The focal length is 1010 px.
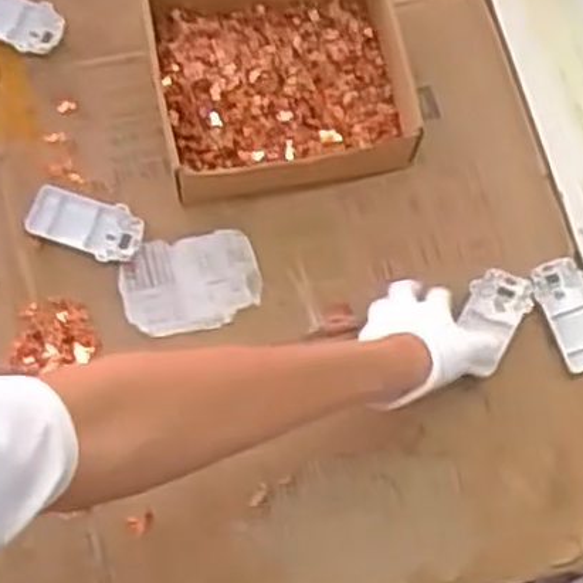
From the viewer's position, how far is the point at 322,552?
78.3cm

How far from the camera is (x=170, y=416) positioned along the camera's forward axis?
1.757 feet

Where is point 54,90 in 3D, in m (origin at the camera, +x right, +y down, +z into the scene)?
(-0.208, -0.176, 0.883)

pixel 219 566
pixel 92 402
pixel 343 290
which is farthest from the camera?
pixel 343 290

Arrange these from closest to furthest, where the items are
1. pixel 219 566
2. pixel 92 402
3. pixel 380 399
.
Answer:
pixel 92 402 < pixel 380 399 < pixel 219 566

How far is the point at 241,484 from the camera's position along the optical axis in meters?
0.781

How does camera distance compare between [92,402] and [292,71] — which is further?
[292,71]

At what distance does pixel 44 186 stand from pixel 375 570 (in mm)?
413

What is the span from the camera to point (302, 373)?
0.611m

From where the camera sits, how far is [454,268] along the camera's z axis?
0.872 meters

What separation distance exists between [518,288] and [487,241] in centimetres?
6.1

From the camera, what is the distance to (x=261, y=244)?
861 mm

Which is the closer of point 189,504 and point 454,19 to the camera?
point 189,504

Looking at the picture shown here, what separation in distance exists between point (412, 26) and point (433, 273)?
0.228m

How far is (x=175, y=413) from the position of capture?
538 millimetres

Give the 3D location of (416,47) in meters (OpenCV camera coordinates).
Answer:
(0.111, -0.217, 0.912)

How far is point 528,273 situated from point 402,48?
0.744 feet

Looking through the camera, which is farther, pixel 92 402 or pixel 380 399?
pixel 380 399

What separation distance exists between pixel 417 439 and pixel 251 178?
25.3cm

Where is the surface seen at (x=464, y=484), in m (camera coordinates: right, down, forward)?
(0.138, 0.154, 0.803)

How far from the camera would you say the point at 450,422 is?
0.811 m

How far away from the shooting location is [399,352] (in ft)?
2.195

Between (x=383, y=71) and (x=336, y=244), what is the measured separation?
15.8cm
